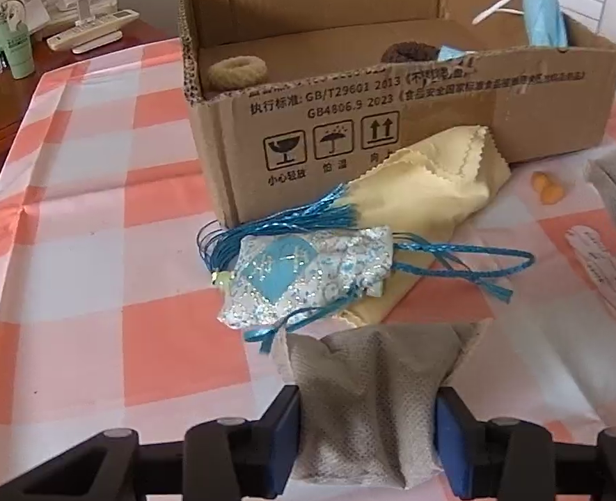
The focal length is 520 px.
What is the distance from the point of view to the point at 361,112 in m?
0.242

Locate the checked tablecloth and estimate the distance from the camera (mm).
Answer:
(98, 240), 272 mm

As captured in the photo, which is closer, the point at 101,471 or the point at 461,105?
the point at 101,471

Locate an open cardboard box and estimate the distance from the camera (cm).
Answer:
[411,114], 25.1 cm

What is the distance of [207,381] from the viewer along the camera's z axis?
0.683 ft

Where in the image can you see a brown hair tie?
(409,51)

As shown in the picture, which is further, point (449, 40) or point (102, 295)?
point (449, 40)

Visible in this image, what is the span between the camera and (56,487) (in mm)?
78

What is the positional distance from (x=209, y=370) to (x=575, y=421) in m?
0.152

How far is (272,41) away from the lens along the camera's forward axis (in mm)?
437

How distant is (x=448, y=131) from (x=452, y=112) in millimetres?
10

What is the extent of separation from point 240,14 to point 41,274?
0.288m

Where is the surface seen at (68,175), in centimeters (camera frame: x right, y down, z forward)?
(-15.9, -5.0, 31.6)

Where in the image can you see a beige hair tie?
(235, 72)

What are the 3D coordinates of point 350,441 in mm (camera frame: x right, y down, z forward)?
(11, 53, 139)

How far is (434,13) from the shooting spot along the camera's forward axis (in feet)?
1.536

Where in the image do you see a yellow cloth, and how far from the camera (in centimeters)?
[432, 184], 25.4 centimeters

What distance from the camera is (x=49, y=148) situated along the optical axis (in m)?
0.343

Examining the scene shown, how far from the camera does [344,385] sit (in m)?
0.143

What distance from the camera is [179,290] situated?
0.245 metres

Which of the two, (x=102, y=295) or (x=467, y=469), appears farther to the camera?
(x=102, y=295)

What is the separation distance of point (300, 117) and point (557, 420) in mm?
172

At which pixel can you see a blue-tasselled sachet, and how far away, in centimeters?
(307, 274), 21.4 centimeters
